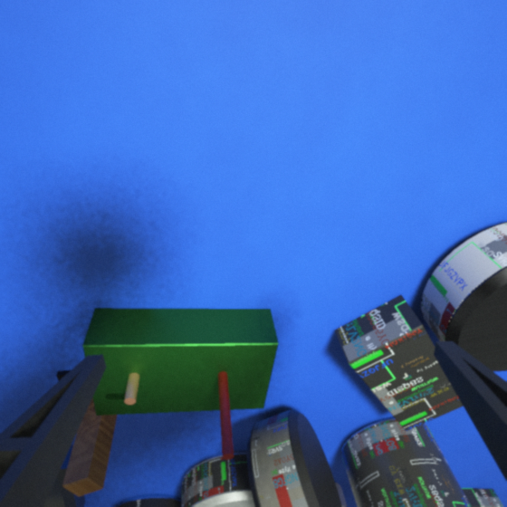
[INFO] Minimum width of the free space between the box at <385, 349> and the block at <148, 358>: 42mm
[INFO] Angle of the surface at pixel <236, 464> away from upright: 0 degrees
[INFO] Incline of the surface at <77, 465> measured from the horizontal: 90 degrees
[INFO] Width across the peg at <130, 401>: 5mm
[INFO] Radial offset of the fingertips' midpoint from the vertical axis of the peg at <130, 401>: 100mm
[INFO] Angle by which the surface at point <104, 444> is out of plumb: 0 degrees
